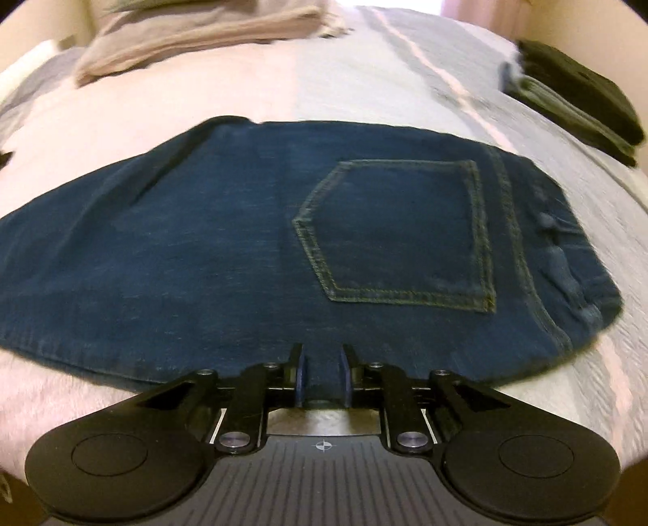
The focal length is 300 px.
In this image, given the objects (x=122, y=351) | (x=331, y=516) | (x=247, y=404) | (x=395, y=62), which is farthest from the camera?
(x=395, y=62)

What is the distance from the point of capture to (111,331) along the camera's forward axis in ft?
0.601

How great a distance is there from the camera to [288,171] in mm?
255

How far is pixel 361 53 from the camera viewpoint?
1.732 feet

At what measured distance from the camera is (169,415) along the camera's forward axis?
6.1 cm

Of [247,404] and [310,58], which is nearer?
[247,404]

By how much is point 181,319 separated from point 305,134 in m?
0.210

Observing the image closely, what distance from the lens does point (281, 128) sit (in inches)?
11.14

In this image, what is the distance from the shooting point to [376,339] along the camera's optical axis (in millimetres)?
187

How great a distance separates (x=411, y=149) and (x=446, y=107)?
9.35 inches

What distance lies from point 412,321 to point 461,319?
3.7cm

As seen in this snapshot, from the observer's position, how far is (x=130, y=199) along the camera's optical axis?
9.35 inches

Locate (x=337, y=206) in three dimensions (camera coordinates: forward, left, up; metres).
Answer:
(0.234, -0.009, 0.058)

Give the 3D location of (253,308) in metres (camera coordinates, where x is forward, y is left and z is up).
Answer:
(0.196, 0.048, -0.019)

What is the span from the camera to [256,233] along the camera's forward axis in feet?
0.737

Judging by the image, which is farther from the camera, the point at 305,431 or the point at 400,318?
the point at 400,318

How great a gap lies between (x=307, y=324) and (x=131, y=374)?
13.2cm

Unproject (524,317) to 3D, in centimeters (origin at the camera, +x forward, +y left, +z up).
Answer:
(19.0, -15.1, -2.9)

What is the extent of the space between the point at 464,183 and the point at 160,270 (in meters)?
0.270

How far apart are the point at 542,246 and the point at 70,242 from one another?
437mm

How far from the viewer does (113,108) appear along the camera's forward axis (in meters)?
0.417

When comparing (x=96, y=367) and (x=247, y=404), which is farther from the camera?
(x=96, y=367)

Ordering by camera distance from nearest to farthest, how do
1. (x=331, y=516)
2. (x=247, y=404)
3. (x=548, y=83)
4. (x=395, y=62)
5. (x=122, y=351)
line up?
(x=331, y=516) < (x=247, y=404) < (x=122, y=351) < (x=548, y=83) < (x=395, y=62)
